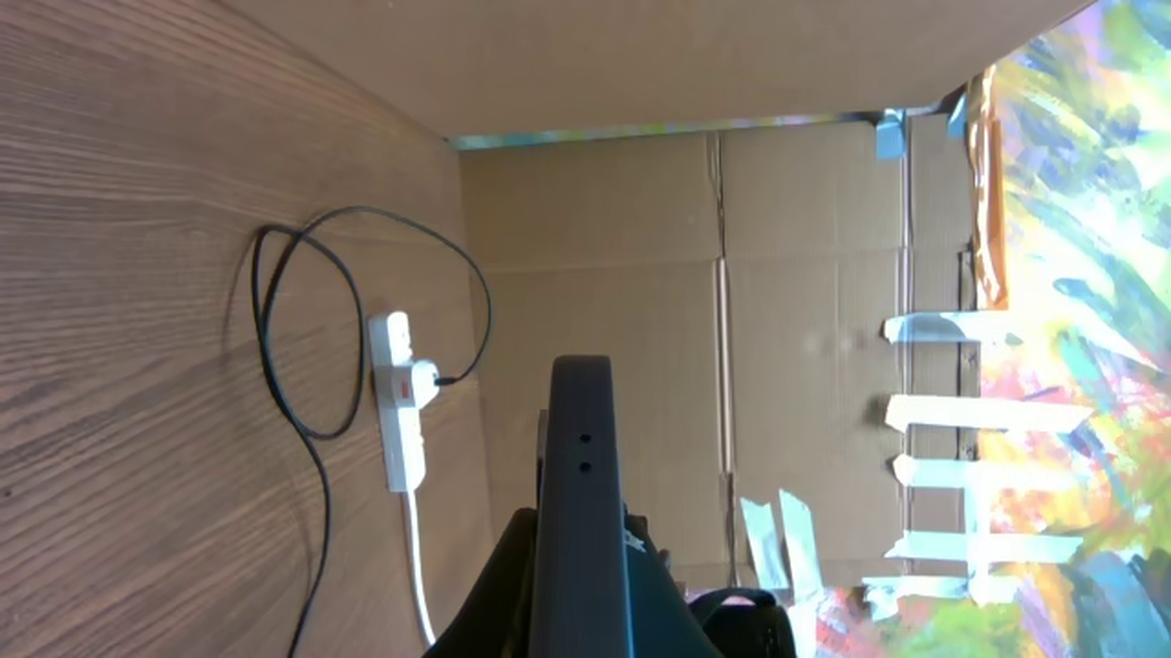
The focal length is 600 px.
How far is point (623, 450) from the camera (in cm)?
104.8
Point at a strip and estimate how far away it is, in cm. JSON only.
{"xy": [912, 410], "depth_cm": 100.4}
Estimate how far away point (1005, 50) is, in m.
0.68
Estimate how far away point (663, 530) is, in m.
1.06
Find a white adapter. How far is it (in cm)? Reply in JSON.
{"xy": [405, 377], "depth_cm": 64.6}
